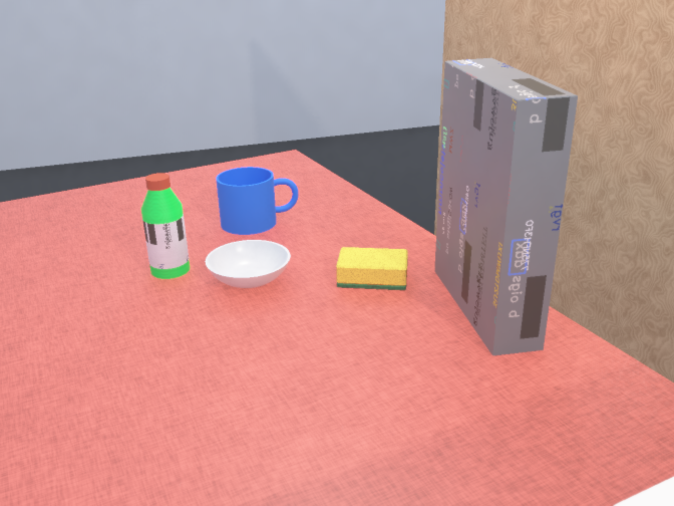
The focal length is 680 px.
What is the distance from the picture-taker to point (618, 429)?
0.609m

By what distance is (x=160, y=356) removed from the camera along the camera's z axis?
718 millimetres

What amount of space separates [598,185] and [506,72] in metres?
0.546

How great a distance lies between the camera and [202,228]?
1025 mm

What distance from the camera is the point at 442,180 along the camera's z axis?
2.672 ft

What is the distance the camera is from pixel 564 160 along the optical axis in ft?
2.058

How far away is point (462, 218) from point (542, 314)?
0.136 metres

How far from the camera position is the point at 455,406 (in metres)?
0.640

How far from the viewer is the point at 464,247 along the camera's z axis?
0.761 meters

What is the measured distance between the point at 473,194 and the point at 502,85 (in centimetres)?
12.1

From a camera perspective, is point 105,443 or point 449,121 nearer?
point 105,443

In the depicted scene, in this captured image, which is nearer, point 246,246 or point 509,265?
point 509,265

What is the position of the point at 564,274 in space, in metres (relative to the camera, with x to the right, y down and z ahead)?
(0.424, 0.040, 1.288)

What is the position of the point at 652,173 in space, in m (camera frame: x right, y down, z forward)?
(0.485, -0.123, 1.068)

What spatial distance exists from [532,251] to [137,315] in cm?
45.2

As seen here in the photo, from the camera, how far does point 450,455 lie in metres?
0.581

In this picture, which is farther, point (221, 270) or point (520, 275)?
point (221, 270)
